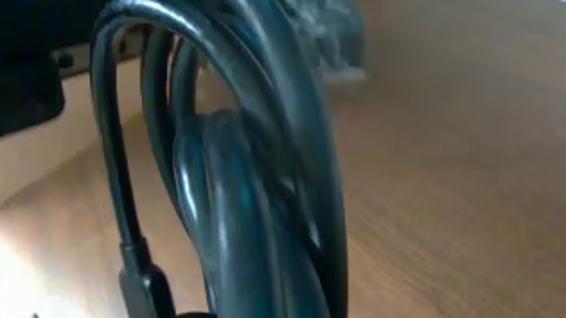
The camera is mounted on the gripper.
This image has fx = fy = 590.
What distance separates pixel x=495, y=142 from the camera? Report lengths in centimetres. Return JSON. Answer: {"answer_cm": 59.1}
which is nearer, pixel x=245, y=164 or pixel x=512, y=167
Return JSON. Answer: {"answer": "pixel x=245, y=164"}
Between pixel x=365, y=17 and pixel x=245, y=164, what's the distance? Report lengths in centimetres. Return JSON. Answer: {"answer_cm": 90.0}
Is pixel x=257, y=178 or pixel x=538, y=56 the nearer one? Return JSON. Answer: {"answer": "pixel x=257, y=178"}
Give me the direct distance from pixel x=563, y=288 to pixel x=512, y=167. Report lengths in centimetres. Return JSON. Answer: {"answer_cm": 14.9}
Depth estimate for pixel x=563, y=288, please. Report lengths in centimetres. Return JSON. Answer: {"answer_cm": 43.8}
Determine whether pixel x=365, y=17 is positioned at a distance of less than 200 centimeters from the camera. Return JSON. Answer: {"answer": true}
